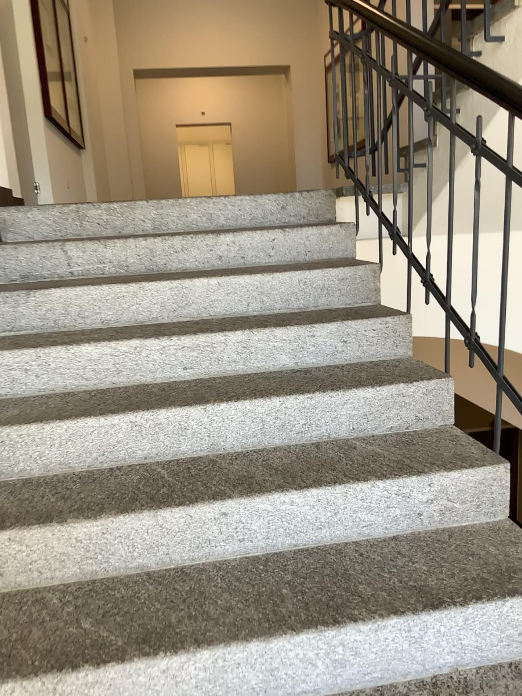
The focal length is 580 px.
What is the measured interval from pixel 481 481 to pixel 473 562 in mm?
240

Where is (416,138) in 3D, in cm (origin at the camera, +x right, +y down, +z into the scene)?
(67, -87, 250)

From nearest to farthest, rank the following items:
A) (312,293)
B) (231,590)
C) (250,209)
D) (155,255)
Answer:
(231,590) < (312,293) < (155,255) < (250,209)

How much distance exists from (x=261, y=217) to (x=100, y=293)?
88 cm

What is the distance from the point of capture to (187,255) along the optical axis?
2.44 m

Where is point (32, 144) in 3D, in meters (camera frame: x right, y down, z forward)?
(-1.37, -1.18, 3.49)

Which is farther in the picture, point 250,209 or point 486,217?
point 250,209

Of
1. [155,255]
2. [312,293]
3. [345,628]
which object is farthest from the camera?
[155,255]

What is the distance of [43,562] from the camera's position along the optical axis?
1359mm

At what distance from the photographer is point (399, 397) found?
1.76 meters

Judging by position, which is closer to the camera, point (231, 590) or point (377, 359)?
point (231, 590)

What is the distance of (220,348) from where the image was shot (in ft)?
6.39

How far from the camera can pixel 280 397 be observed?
5.60ft

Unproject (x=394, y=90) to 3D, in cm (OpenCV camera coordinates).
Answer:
(49, -91, 211)

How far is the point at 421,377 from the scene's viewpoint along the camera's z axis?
181 centimetres

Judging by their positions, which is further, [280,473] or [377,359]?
[377,359]

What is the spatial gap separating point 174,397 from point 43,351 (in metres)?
0.50

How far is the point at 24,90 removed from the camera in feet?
11.0

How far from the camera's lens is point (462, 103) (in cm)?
207

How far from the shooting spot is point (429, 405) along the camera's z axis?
5.82 feet

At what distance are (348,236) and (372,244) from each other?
6.7 inches

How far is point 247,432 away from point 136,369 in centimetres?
46

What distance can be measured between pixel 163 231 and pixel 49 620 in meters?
1.75
